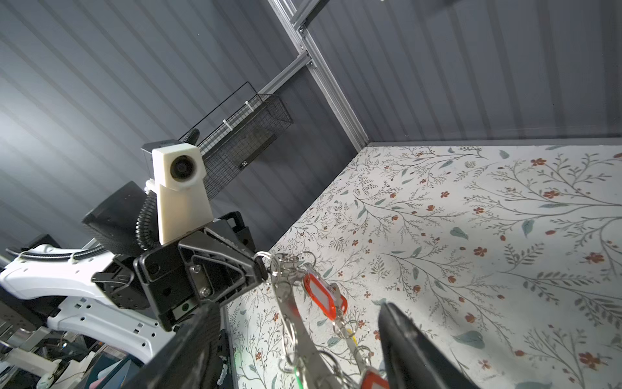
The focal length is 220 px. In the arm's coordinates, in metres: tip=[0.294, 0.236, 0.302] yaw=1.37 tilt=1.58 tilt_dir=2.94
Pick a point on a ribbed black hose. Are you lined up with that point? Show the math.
Ribbed black hose: at (89, 253)
Going straight down, the gripper lands: below the image
Error right in the image ≈ -0.334 m
Error up in the image ≈ 0.192 m
Image right, in the arm's axes = (cos(yaw), sin(yaw)) = (cos(1.37), sin(1.37)) = (0.199, 0.980)
Image up, in the arm's axes = (-sin(yaw), cos(yaw)) = (-0.980, 0.199)
Move = error right · image right + error up · image up = -0.334 · (0.199, 0.980) + 0.192 · (-0.980, 0.199) = (-0.255, -0.289) m
Goal = tip + move = (0.294, 0.236) + (-0.255, -0.289) = (0.039, -0.053) m
Length of the move = √((-0.255)² + (-0.289)²) = 0.385 m
Lined up (within 0.02 m)? 0.385 ≥ 0.02, so no
